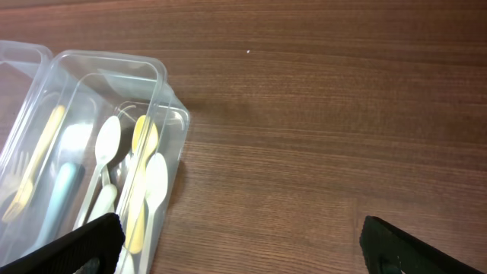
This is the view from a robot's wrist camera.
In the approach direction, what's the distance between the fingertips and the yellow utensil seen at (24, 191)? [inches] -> Roughly 5.5 inches.
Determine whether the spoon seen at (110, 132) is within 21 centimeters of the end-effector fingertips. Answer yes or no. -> No.
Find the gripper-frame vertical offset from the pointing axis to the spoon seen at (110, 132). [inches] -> 2.0 inches down.
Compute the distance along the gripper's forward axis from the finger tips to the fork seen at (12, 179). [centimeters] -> Roughly 12.9 centimeters.
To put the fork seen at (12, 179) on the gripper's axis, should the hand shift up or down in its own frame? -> Down.
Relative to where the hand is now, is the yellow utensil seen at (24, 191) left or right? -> Left.
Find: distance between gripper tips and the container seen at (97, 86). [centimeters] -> Roughly 28.4 centimeters.
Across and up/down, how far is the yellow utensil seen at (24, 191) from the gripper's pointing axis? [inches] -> 9.2 inches to the left and 3.6 inches down.
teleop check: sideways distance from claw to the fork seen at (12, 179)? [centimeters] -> 22.7 centimeters to the left.
